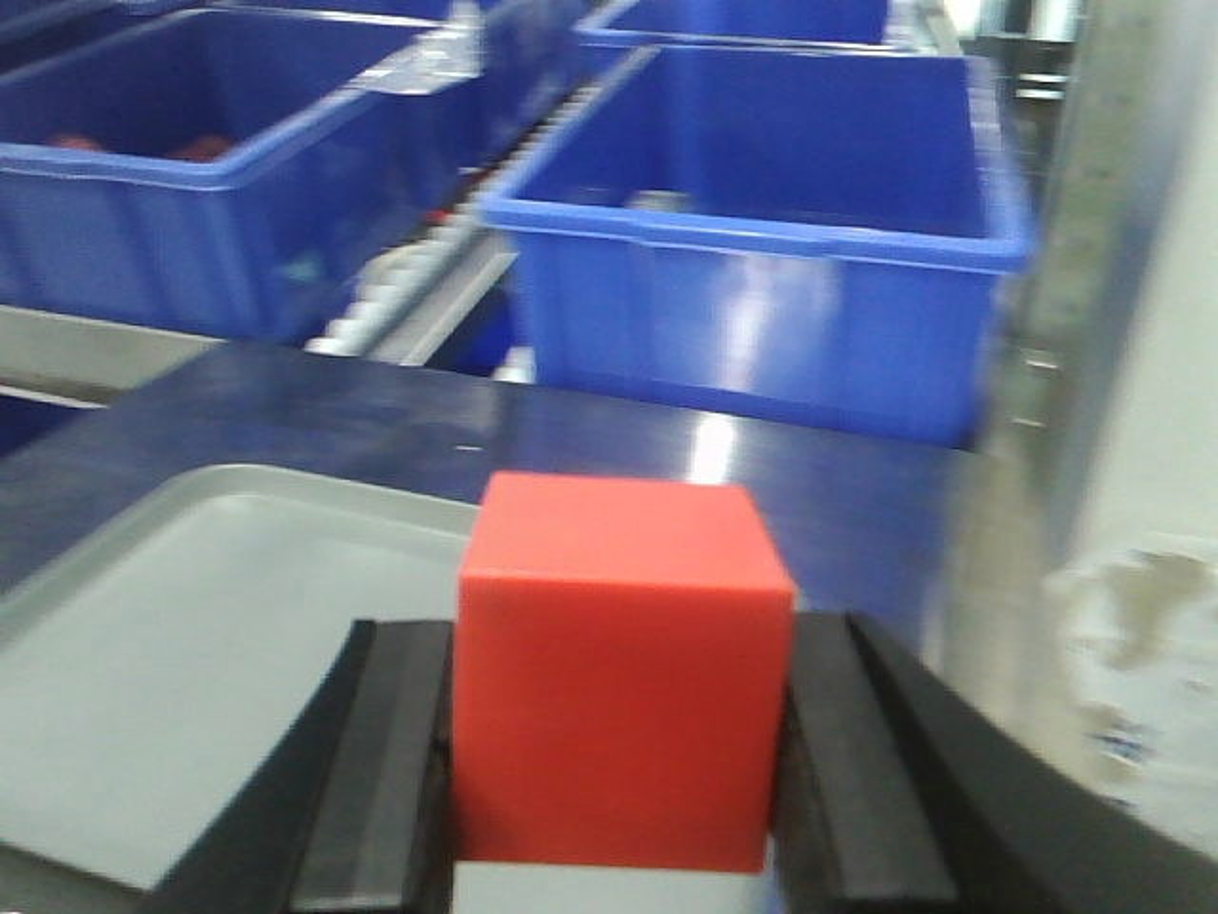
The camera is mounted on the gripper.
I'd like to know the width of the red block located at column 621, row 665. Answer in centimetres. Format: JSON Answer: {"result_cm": 3.4}
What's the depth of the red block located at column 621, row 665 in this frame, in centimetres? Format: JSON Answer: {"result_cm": 9.6}
